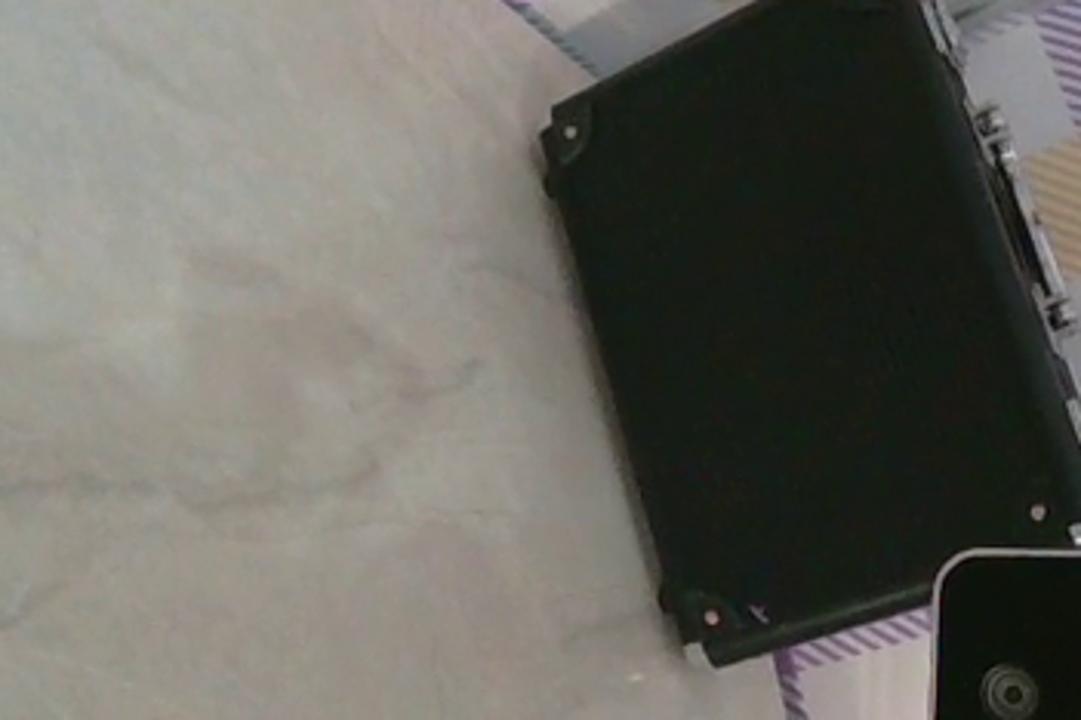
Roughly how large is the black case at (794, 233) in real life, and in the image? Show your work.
Real size: about 29.0 cm
Endpoints: (728, 16), (909, 604)
Size in pixels = sqrt((909 - 728)^2 + (604 - 16)^2) = 615 px
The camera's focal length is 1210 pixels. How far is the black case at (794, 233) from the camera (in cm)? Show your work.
Distance from the camera = focal length * real size / size in pixels = 1210 * 29.0 / 615 = 57.1 cm
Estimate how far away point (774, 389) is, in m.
0.56
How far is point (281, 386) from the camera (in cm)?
40.9
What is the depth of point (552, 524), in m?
0.53
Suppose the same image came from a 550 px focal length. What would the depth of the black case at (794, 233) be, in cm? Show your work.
Distance from the camera = focal length * real size / size in pixels = 550 * 29.0 / 615 = 25.9 cm
